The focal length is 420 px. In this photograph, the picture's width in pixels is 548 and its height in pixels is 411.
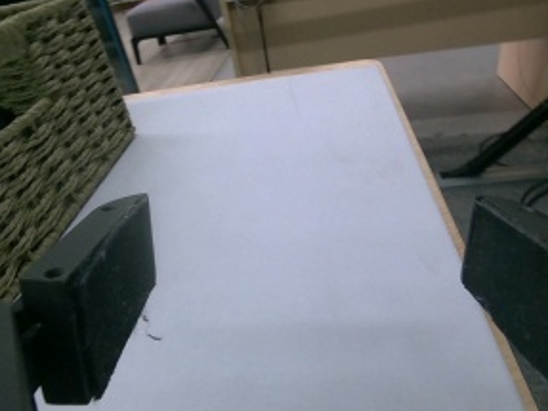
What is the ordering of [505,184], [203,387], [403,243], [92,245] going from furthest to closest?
[505,184], [403,243], [203,387], [92,245]

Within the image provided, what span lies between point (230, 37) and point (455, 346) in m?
1.522

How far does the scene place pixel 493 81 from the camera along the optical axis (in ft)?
6.238

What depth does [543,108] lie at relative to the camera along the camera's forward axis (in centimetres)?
119.4

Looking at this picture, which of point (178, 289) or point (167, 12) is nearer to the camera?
point (178, 289)

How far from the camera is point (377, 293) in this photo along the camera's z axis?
190 millimetres

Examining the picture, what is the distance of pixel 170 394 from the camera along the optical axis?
0.170 metres

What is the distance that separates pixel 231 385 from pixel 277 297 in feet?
0.153

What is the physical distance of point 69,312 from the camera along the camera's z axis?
66 mm

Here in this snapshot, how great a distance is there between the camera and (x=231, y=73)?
271.8 centimetres

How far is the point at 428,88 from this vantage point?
1.965m

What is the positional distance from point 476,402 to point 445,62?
7.749ft

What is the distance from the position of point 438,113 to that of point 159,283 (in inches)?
69.49

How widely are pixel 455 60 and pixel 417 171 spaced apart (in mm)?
2260

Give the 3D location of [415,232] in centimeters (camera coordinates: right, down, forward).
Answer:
(7.3, 1.4, 21.5)

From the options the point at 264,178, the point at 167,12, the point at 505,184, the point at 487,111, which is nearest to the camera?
the point at 264,178

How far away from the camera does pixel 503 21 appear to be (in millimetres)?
1399

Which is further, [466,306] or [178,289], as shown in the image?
[178,289]

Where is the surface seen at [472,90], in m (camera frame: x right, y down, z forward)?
(0.900, -0.520, 1.859)

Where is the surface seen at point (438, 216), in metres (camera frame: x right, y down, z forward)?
(0.087, 0.006, 0.220)

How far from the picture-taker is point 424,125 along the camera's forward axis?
1695 millimetres

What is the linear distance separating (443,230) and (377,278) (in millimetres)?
47

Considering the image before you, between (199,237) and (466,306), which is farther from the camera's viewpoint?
(199,237)
